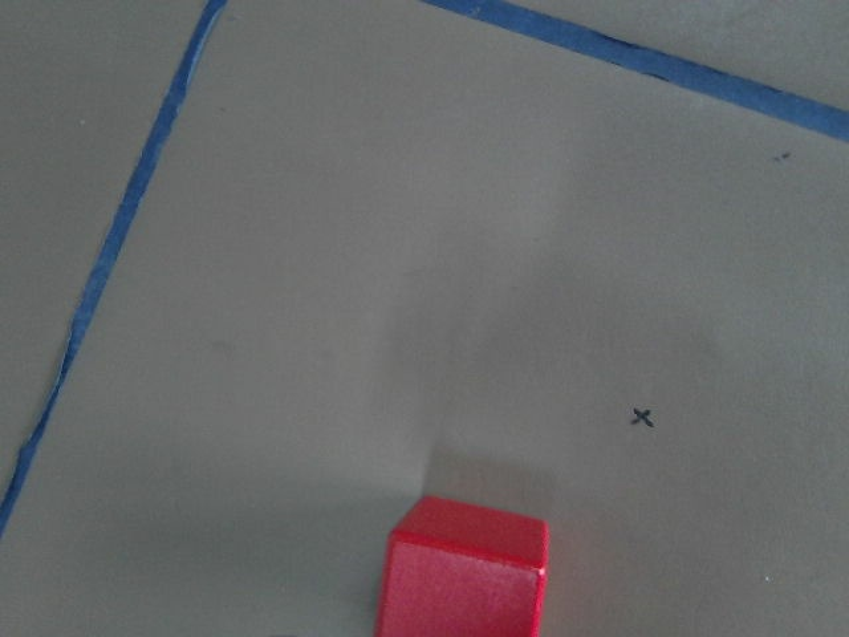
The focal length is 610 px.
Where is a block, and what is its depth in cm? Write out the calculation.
Pixel: (464, 571)
Opposite edges: (386, 563), (544, 585)
Apparent size = √((544 - 386)² + (585 - 563)²) = 160 px
Real size ≈ 4.9 cm
Depth = focal length · real size / apparent size = 610 · 4.9 / 160 = 18.7 cm
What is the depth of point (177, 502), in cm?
26.8
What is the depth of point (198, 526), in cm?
26.5
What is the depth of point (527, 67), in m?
0.24
